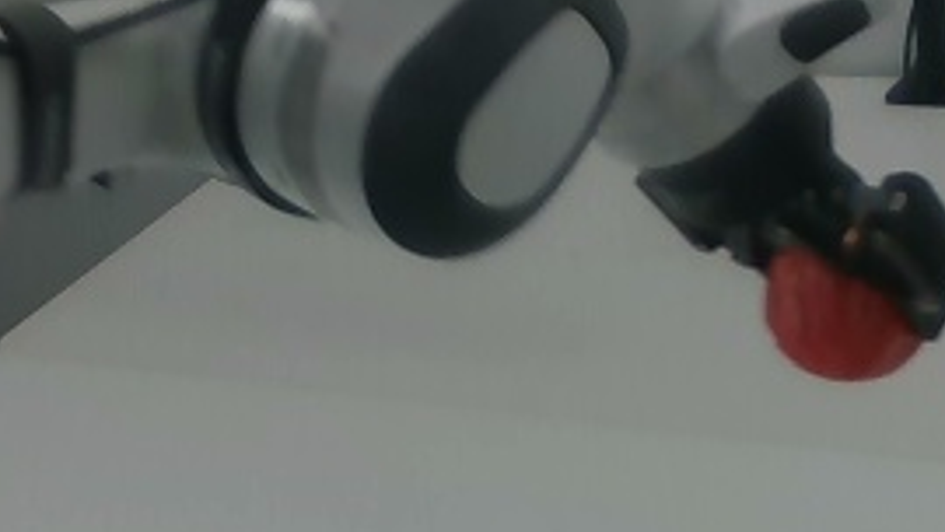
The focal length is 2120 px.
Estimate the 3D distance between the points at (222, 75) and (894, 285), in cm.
30.0
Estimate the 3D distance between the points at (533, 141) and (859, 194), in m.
0.19
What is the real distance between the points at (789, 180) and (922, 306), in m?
0.10
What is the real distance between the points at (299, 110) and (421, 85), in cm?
5.0
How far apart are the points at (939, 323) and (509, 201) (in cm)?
26.8
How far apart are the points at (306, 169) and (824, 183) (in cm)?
22.8
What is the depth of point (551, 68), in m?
0.70
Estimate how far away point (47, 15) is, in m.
0.72
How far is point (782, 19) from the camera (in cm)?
76.7
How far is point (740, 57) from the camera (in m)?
0.77
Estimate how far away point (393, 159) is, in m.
0.69
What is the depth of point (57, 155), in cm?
73.4
